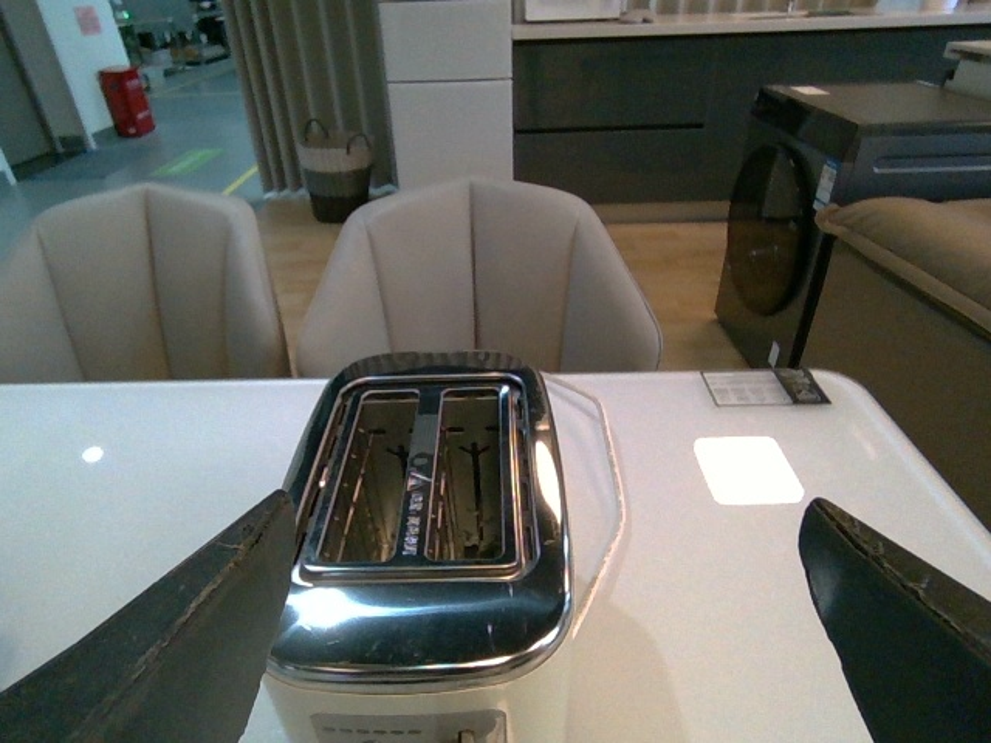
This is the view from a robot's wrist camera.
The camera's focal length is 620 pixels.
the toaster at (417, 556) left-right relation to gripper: Left.
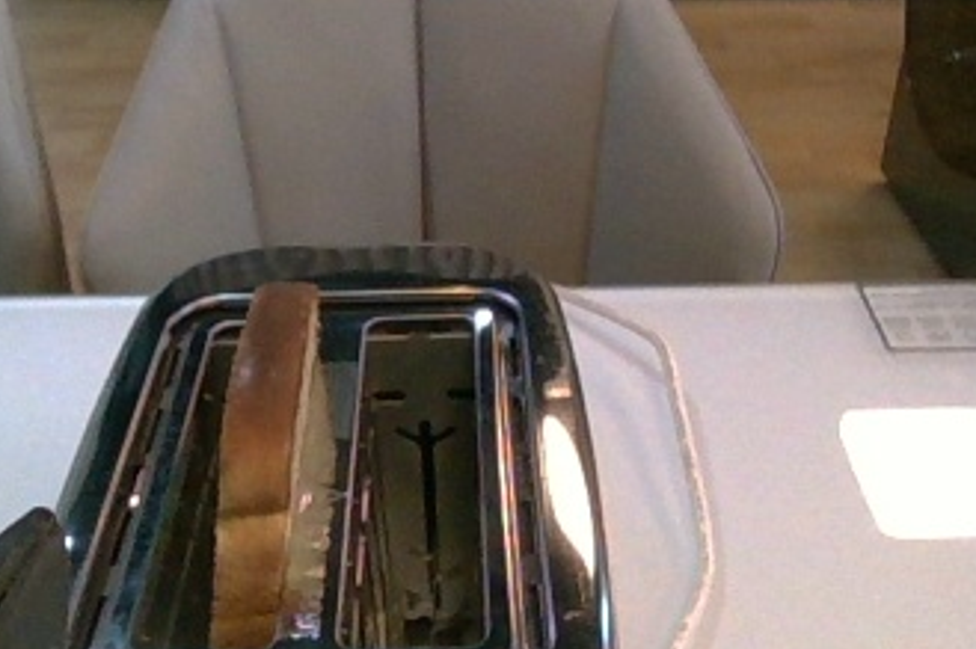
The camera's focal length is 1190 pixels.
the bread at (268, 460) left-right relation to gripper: Left.
